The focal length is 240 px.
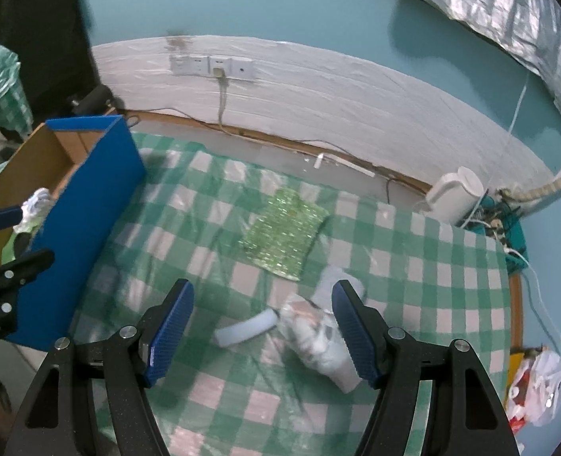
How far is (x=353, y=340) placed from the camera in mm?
84

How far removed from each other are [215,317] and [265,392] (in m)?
0.100

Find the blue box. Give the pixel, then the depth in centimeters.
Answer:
(90, 199), 22.3 centimeters

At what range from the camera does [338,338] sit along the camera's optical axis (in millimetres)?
228

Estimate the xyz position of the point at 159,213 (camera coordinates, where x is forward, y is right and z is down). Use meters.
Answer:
(0.283, -0.153, -0.018)

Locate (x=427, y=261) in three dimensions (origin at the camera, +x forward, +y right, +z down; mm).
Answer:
(312, 218, 49)

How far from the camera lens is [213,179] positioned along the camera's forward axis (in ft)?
1.068

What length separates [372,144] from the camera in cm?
80.3

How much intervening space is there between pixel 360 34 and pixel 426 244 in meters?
0.584

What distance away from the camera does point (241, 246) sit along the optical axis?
0.966 feet

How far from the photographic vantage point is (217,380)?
215 mm

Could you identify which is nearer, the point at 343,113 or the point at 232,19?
the point at 232,19

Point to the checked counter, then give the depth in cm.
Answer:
(411,242), 32.0 cm

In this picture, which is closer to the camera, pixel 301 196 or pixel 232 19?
pixel 301 196

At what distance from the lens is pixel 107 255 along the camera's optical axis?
254mm

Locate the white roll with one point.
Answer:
[245, 328]

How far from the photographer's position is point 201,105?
0.861 m

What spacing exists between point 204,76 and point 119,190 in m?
0.687

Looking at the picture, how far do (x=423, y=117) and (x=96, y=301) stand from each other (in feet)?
3.014

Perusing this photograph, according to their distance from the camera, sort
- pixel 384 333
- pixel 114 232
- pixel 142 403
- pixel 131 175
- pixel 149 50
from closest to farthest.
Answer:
pixel 142 403 → pixel 384 333 → pixel 114 232 → pixel 131 175 → pixel 149 50
